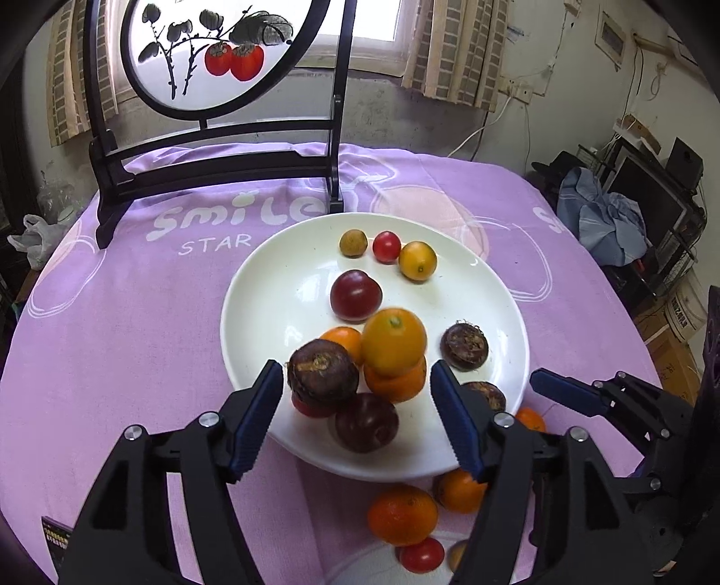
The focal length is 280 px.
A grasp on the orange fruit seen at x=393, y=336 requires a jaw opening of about 37 millimeters.
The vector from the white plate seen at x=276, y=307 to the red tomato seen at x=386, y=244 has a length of 123 millimeters.
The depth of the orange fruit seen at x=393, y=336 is 146 millimeters.
